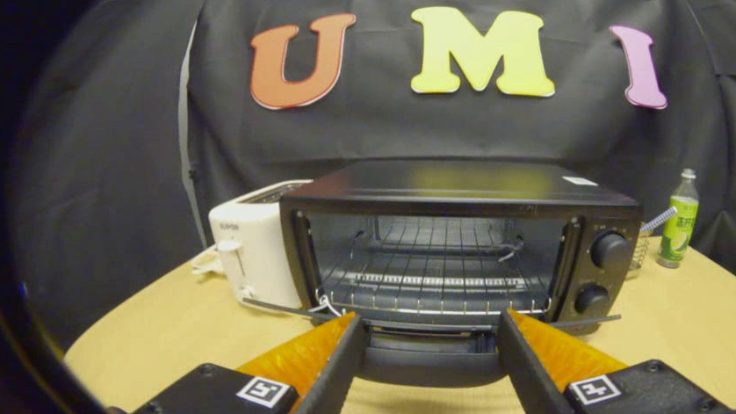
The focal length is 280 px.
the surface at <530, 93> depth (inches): 21
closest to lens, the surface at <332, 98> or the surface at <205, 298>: surface at <205, 298>
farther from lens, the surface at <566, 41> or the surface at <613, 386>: surface at <566, 41>
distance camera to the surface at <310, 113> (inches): 26
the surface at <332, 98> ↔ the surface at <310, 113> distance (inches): 3
